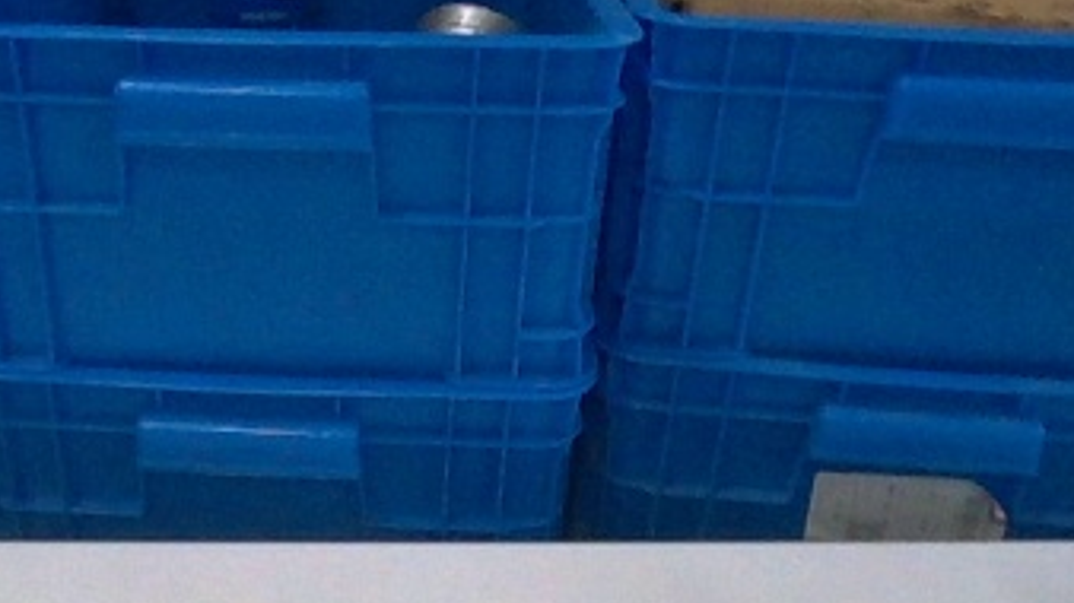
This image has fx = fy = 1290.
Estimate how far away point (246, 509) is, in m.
0.629
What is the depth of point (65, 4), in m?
0.763
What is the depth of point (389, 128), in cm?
52.8
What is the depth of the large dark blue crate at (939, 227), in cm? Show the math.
True span ≈ 15.7 cm
Edges: (915, 366), (976, 28)
Apparent span = sqrt((976 - 915)^2 + (366 - 28)^2) = 343 px
Distance = focal length * true span / apparent span = 1290 * 15.7 / 343 = 59.0 cm
